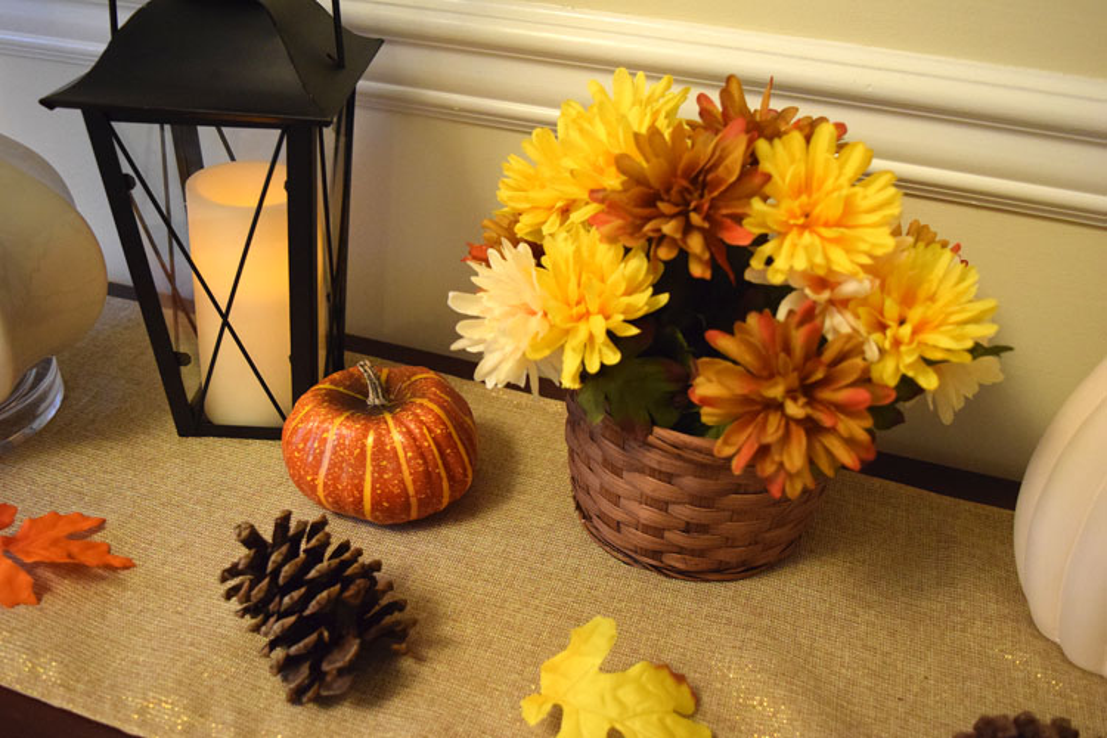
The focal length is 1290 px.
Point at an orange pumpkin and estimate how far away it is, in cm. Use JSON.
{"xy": [381, 443], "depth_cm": 68.5}
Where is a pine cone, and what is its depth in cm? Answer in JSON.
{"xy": [312, 604], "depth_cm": 60.8}
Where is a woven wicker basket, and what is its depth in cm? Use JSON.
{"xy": [678, 502], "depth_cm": 64.5}
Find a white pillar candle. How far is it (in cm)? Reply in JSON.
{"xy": [253, 294], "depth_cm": 73.2}
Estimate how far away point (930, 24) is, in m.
0.699
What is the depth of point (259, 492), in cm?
73.5
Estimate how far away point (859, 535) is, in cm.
73.0
